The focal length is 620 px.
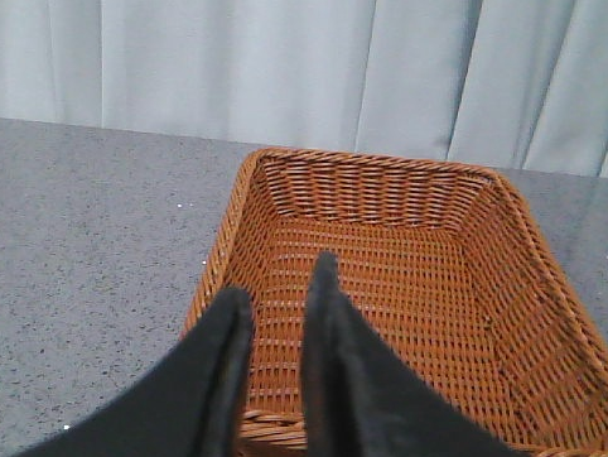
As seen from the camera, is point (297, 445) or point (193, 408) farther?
point (297, 445)

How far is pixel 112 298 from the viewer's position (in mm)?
472

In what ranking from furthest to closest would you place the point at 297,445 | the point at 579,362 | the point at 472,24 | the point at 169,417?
the point at 472,24, the point at 579,362, the point at 297,445, the point at 169,417

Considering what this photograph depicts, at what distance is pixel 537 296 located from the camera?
43.5cm

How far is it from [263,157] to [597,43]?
1.337 ft

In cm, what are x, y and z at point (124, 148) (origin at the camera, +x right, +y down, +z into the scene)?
(-21.1, -9.4, 71.9)

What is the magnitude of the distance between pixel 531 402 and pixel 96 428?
1.213ft

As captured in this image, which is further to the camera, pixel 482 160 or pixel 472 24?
pixel 482 160

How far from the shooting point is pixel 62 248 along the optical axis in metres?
0.52

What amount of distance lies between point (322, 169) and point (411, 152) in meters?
0.22

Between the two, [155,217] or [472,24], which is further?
[472,24]

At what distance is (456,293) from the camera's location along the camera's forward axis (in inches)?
19.78

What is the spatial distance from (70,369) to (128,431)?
1.206 ft

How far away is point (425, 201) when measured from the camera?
583 millimetres

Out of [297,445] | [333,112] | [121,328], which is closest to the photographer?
[297,445]

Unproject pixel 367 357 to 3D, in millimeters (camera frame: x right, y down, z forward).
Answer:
(9, 19, 92)

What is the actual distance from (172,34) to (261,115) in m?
0.14

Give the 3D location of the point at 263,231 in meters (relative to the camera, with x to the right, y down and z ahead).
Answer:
(-0.035, 0.003, 0.530)

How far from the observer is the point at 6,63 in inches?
28.28

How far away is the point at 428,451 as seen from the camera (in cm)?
6.9

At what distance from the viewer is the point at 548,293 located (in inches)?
16.85

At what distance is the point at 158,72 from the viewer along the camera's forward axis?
72.1 centimetres

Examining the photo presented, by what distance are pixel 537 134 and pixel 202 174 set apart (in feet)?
1.32
